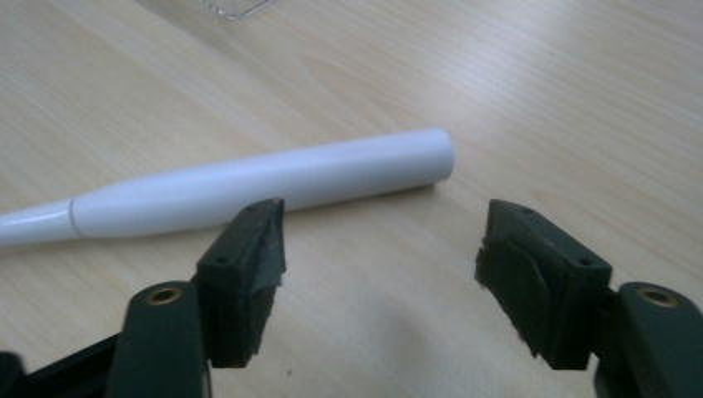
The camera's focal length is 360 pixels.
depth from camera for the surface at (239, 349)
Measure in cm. 6.8 centimetres.
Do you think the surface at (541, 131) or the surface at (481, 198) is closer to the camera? The surface at (481, 198).
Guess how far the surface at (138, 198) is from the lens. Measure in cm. 13.4 centimetres.
